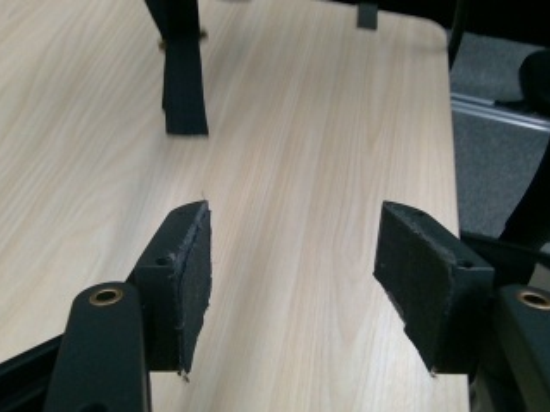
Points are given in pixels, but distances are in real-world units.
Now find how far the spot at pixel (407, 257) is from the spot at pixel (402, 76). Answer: 31.4 cm.
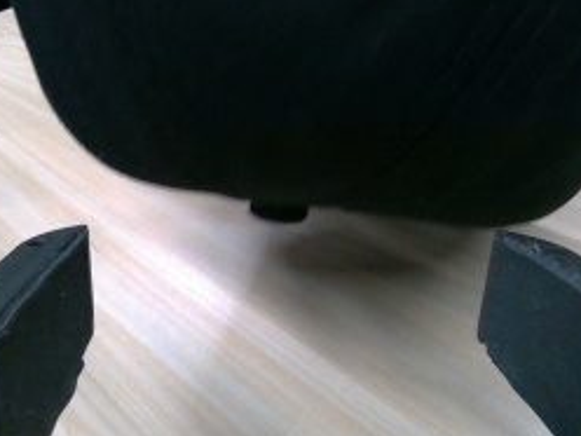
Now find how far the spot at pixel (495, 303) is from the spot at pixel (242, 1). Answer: 7.9 cm.
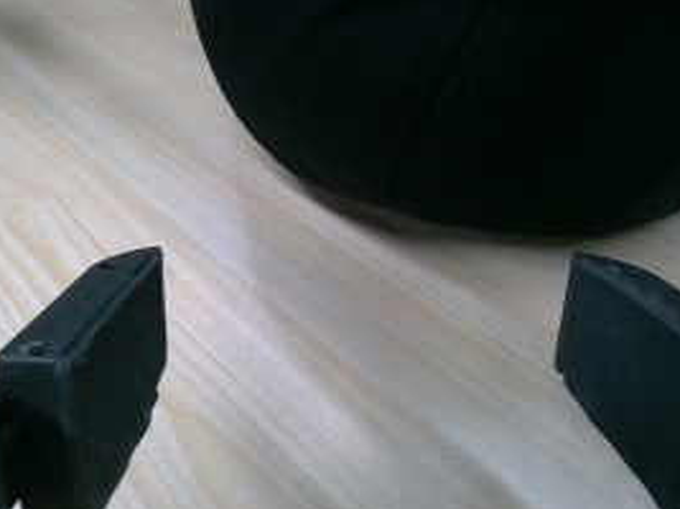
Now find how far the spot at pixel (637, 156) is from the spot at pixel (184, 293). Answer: 12.3 cm.
